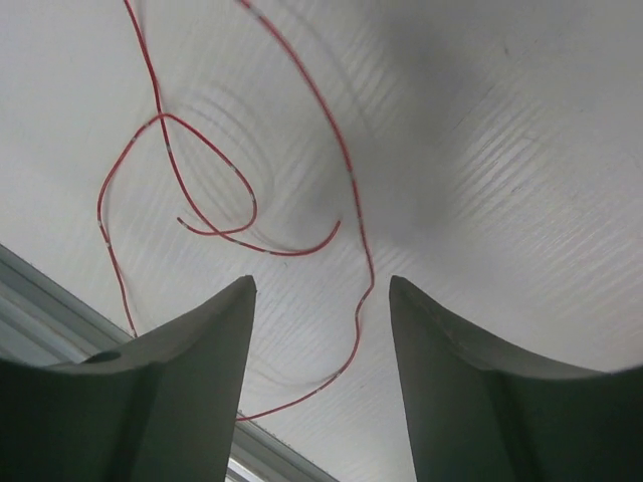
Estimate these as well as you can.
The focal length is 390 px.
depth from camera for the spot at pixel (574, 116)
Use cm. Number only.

13.5

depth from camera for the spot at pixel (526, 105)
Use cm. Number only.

13.7

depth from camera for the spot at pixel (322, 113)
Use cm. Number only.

15.2

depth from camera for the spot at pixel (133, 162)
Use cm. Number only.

17.8

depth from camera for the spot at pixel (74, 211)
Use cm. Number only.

19.6

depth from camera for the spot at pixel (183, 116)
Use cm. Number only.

16.4

